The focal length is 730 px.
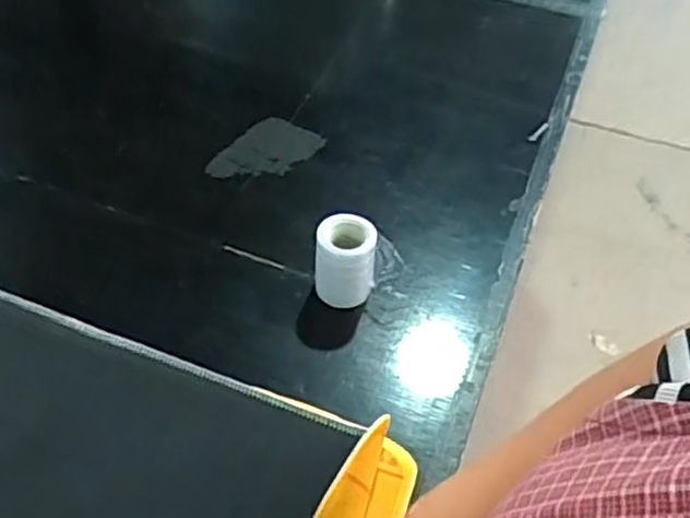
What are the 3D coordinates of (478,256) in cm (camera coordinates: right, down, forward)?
(13.1, -0.3, 71.3)

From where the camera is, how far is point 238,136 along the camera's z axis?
2.757 ft

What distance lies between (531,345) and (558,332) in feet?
0.389

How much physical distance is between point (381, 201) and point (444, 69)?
0.975 feet

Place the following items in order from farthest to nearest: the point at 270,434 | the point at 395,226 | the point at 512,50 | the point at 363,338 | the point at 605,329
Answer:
1. the point at 605,329
2. the point at 512,50
3. the point at 395,226
4. the point at 363,338
5. the point at 270,434

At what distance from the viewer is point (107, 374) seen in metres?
0.568

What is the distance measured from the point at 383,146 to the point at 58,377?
0.453m

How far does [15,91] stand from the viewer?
0.866 metres

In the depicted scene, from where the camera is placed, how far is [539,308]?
200.6cm

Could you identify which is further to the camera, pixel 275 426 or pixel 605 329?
pixel 605 329

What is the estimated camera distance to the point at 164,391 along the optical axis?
566 mm

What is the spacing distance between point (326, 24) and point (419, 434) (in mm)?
715

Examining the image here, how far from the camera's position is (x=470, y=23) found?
1.103m

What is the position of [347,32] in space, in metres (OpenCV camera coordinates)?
(0.004, -0.333, 1.073)

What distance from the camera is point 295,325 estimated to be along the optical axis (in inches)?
25.19

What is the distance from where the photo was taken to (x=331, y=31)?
3.530 ft

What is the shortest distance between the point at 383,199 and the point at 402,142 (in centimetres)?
11.1

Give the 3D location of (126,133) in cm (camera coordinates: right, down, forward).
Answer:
(-25.3, -14.4, 84.1)

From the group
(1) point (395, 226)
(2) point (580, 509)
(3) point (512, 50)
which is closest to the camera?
(2) point (580, 509)

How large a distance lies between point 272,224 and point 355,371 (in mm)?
195

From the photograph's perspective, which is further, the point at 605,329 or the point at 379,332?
the point at 605,329

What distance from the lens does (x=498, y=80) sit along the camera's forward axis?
97.5 centimetres

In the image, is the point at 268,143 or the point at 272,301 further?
the point at 268,143
